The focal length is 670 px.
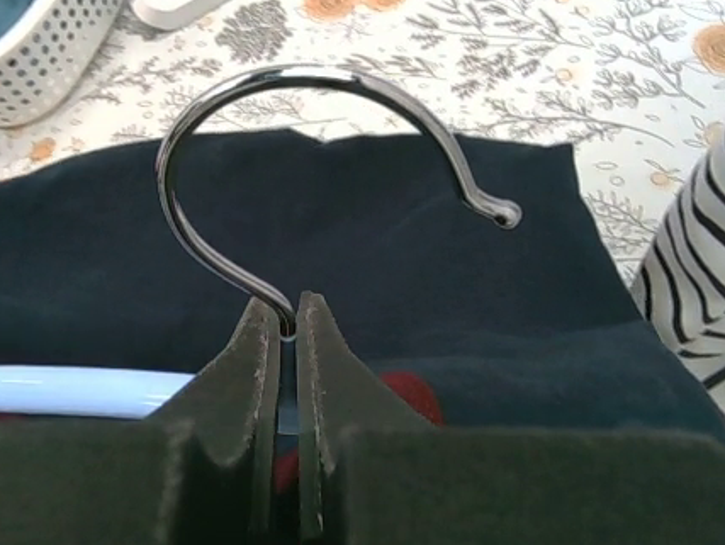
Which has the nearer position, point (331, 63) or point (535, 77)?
point (535, 77)

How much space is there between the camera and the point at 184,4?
477mm

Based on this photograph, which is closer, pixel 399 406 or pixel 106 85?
pixel 399 406

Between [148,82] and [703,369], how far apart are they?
0.40 meters

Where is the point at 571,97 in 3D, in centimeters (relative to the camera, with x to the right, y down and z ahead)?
(12.8, -10.8, 41.7)

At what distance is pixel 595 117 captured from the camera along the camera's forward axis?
40.9cm

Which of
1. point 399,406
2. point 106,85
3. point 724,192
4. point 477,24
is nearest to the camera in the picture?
point 399,406

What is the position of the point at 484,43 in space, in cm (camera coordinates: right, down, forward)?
(8.1, -15.3, 44.3)

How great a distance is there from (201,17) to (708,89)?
35.1 centimetres

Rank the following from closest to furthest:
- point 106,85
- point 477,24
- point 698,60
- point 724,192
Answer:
point 724,192 → point 698,60 → point 477,24 → point 106,85

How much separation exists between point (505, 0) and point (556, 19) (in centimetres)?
3.8

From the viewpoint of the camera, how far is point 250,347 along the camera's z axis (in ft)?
0.35

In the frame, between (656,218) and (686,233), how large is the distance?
13.0cm

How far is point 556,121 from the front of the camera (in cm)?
41.1

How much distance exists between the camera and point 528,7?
1.477 ft

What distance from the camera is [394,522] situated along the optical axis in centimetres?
3.3

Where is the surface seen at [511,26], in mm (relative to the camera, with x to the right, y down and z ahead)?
(99, -165, 446)

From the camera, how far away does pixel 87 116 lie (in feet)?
1.55

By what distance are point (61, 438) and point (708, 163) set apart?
0.767ft

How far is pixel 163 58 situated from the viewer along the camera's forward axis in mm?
483

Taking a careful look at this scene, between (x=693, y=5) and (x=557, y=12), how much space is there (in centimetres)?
8.1

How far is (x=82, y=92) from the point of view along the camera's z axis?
48.1cm
